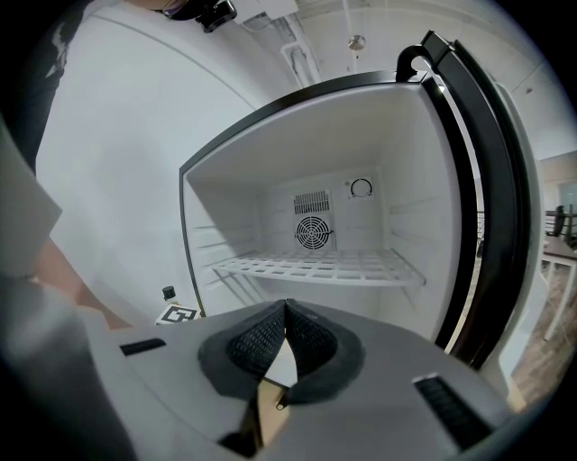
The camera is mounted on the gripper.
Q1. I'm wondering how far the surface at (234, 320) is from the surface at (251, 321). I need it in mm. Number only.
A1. 11

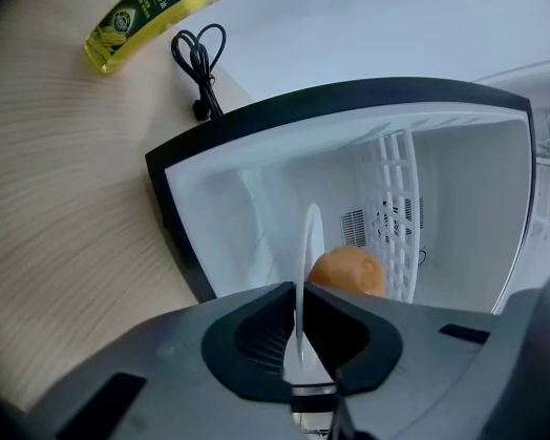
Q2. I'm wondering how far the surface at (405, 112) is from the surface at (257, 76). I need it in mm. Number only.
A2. 553

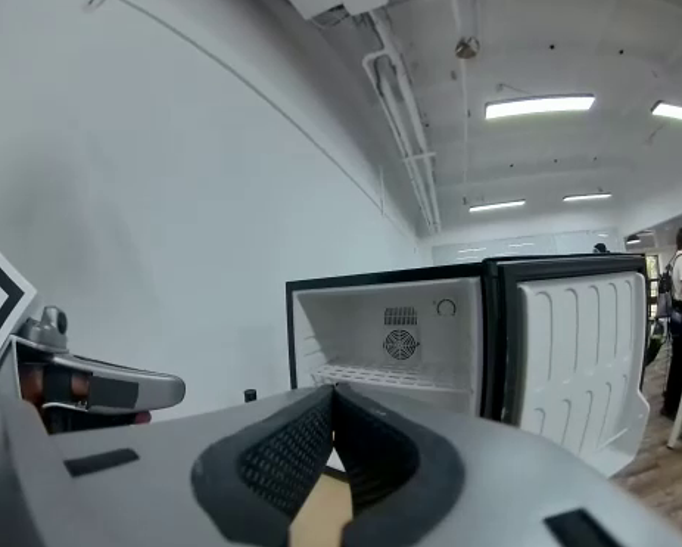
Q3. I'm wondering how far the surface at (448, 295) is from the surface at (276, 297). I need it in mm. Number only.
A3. 610

